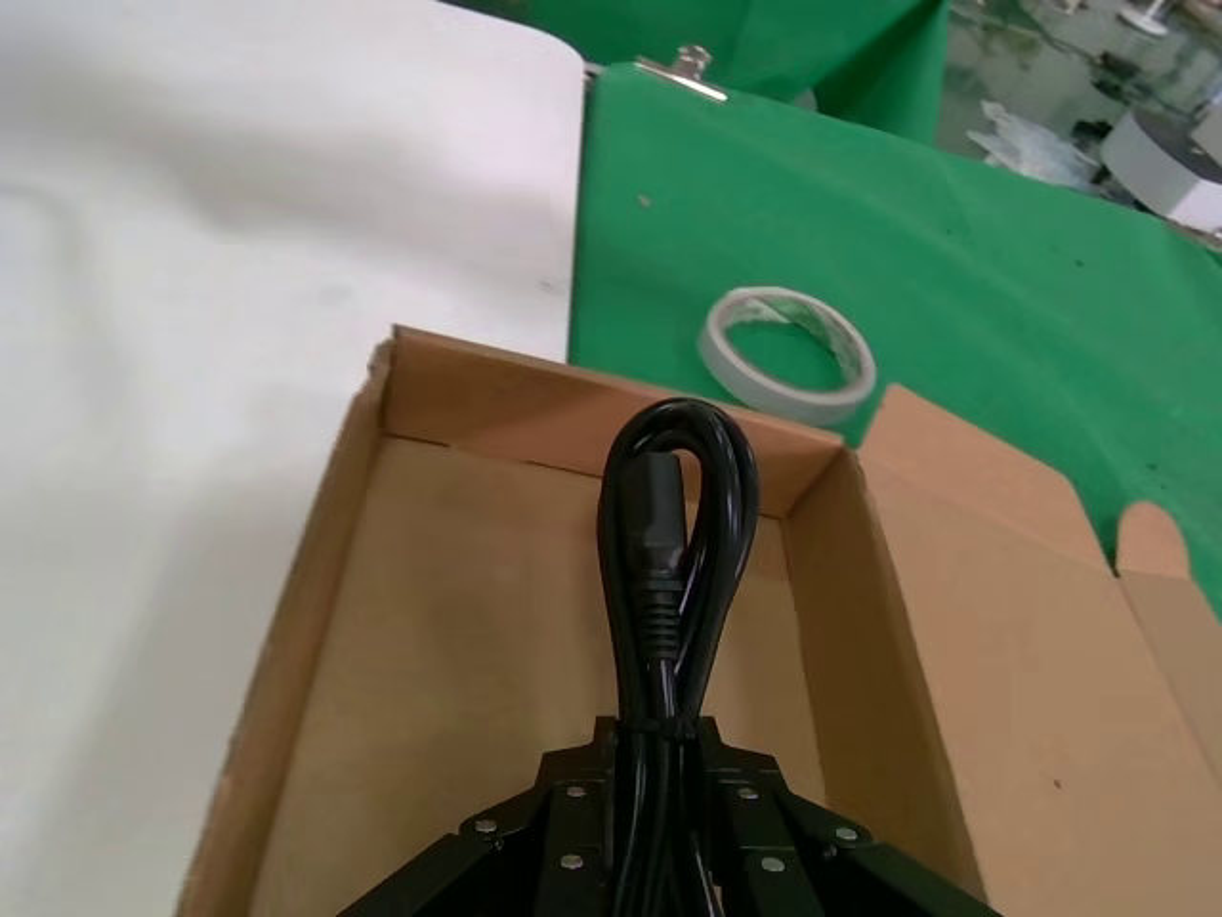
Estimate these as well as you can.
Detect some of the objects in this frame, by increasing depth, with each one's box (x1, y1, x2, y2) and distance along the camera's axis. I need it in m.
- open cardboard box: [181, 331, 1222, 917], 0.246 m
- white tape roll: [699, 287, 876, 426], 0.410 m
- metal binder clip: [636, 46, 727, 101], 0.606 m

